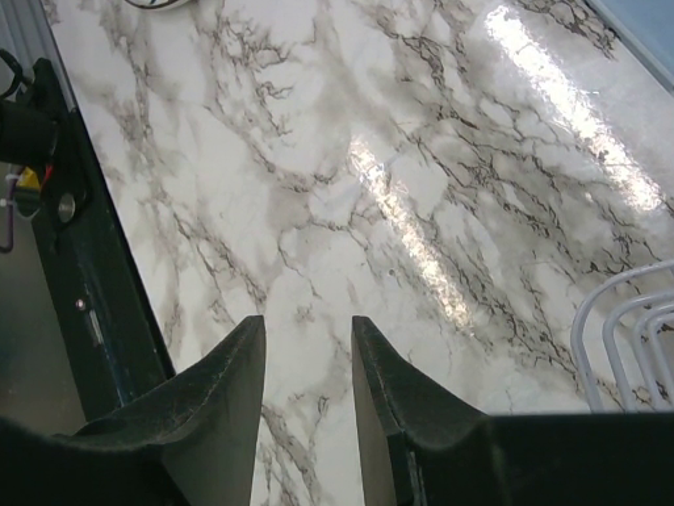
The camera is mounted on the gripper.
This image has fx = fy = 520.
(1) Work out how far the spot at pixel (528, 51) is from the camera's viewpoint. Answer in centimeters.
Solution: About 28.4 centimeters.
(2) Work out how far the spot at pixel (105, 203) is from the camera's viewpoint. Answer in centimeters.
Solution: About 49.3 centimeters.
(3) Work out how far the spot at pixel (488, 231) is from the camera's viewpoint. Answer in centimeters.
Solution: About 29.0 centimeters.
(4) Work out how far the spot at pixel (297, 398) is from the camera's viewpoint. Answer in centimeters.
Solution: About 35.6 centimeters.
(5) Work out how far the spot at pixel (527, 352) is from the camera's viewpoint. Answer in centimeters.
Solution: About 27.5 centimeters.
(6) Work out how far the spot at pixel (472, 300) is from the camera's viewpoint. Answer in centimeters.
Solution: About 29.3 centimeters.
